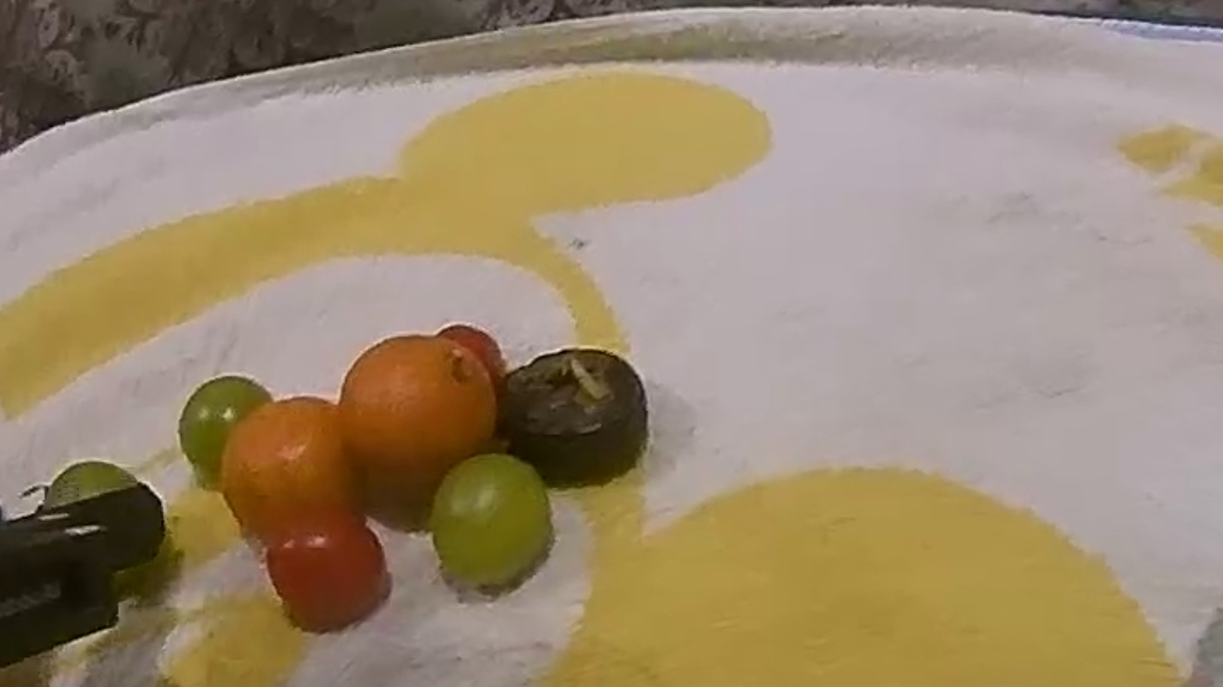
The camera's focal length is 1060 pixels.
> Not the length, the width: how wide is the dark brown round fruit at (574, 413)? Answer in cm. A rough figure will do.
4 cm
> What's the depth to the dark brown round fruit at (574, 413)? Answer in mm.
258 mm
